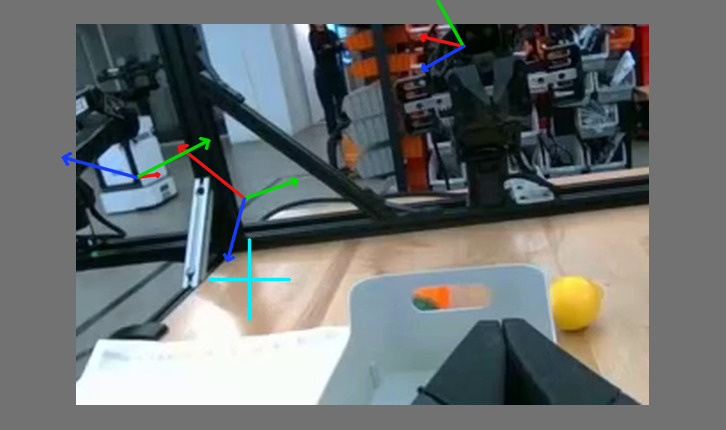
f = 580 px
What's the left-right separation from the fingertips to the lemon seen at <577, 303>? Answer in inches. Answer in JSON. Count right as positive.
{"right_in": 4}
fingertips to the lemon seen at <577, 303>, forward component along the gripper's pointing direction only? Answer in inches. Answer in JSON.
{"value_in": 12}
